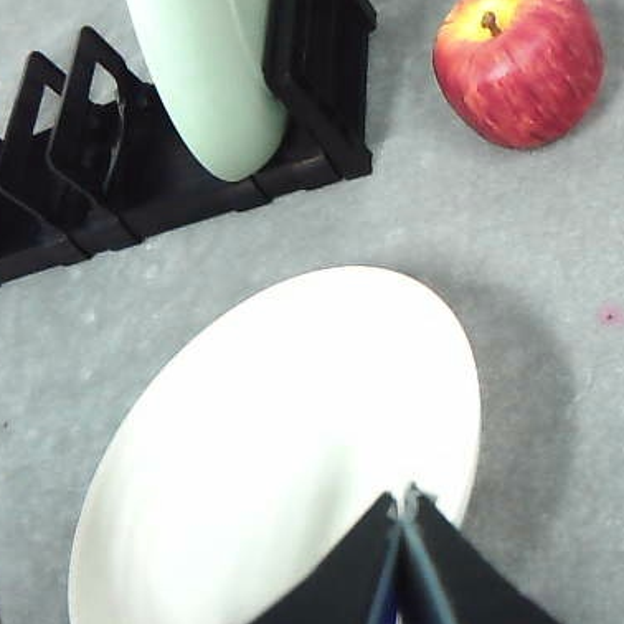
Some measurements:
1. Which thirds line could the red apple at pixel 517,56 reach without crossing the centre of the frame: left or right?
right
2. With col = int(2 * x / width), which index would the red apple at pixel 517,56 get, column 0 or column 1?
column 1
